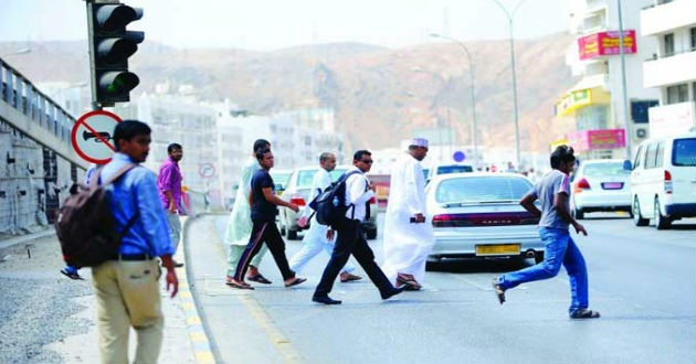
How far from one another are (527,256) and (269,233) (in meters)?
4.00

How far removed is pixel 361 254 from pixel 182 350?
4.28 meters

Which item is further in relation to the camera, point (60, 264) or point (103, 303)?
point (60, 264)

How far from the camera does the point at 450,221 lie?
55.7ft

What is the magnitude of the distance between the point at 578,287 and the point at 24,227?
1998cm

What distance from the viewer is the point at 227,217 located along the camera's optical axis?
4619cm

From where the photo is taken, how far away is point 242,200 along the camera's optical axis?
15.8 metres

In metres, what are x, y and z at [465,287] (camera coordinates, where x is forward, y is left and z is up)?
(15.08, -1.38, -1.24)

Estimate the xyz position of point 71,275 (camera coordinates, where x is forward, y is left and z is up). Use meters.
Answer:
(15.20, 3.27, -1.10)

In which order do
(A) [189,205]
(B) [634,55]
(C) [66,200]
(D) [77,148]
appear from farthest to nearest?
(B) [634,55]
(A) [189,205]
(D) [77,148]
(C) [66,200]

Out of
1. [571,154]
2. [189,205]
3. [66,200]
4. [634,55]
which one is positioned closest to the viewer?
[66,200]

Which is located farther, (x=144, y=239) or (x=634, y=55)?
(x=634, y=55)

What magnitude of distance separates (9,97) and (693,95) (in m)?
39.1

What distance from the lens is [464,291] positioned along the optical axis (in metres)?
14.5

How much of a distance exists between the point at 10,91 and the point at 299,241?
7.71m

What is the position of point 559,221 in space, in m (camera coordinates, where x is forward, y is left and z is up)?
(11.77, -1.94, -0.36)

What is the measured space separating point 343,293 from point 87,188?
26.2ft

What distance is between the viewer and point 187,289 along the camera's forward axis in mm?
14164

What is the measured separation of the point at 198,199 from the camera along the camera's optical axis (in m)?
53.5

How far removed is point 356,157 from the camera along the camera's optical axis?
563 inches

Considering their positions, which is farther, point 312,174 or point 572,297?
point 312,174

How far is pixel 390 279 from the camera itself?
14.7 m

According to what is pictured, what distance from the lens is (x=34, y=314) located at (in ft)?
38.9
